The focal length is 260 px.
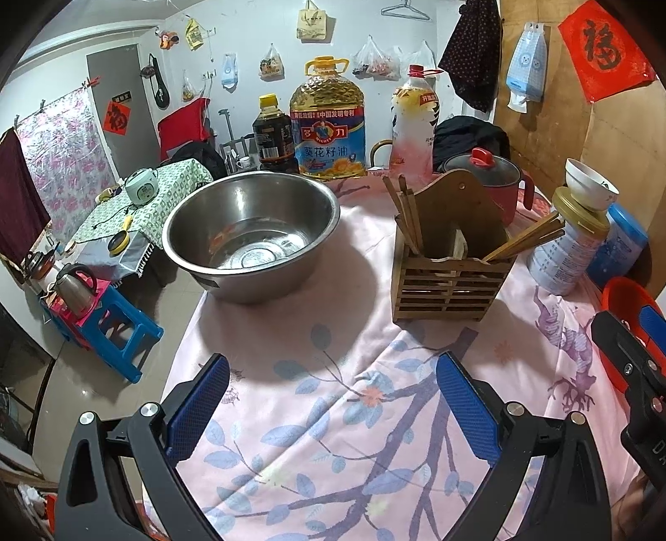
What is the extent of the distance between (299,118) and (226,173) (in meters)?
1.96

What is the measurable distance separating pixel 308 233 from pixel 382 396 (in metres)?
0.30

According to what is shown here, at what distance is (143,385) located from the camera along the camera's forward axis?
3.268 feet

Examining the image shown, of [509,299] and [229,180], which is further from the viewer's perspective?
[229,180]

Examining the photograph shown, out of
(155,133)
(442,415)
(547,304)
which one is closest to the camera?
(442,415)

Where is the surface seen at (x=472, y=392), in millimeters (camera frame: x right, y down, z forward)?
(52, 44, 77)

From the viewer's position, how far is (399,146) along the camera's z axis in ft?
1.68

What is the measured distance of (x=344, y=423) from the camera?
0.832 feet

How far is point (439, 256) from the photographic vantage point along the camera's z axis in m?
0.31

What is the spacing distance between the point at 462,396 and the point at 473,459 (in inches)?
9.11

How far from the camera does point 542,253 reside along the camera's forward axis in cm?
35.9

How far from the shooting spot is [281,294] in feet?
1.24

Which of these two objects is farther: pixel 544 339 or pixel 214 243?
pixel 214 243

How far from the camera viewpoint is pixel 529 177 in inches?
15.45

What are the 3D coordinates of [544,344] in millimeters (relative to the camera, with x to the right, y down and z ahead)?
(333, 111, 291)

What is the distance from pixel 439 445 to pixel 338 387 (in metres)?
0.14

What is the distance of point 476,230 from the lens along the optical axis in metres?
0.29

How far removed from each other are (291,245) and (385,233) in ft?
0.60

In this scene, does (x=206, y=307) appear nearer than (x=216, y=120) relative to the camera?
Yes

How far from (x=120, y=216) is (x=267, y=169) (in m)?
1.49

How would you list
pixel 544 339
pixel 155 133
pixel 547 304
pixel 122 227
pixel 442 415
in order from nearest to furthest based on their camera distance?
pixel 442 415 < pixel 544 339 < pixel 547 304 < pixel 122 227 < pixel 155 133

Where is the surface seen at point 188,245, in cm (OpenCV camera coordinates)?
(-23.7, -4.4, 37.5)

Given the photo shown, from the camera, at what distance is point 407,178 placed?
545 mm
